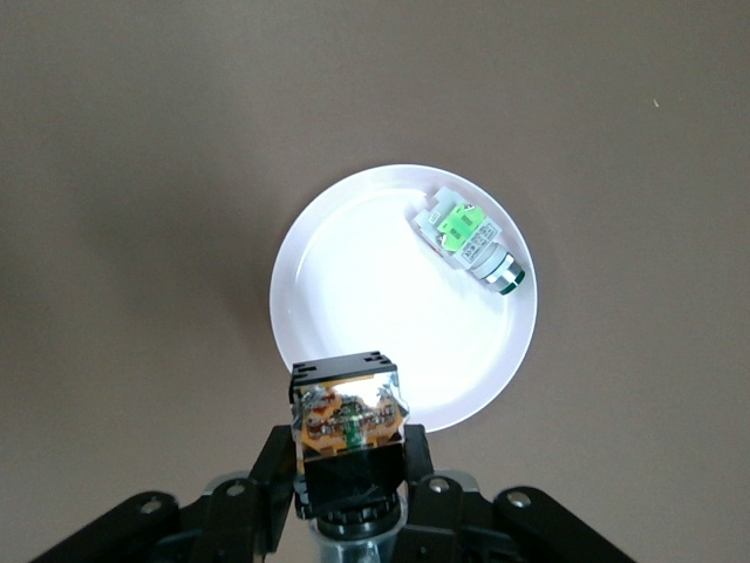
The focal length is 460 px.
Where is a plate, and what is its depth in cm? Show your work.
Location: (358, 284)
Edges: (287, 234), (529, 341)
Apparent size = √((529 - 287)² + (341 - 234)²) = 265 px
True size ≈ 18.3 cm
Depth = focal length · true size / apparent size = 460 · 18.3 / 265 = 31.8 cm
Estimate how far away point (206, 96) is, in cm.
30.7
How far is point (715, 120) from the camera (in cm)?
35.2
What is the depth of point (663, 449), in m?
0.354
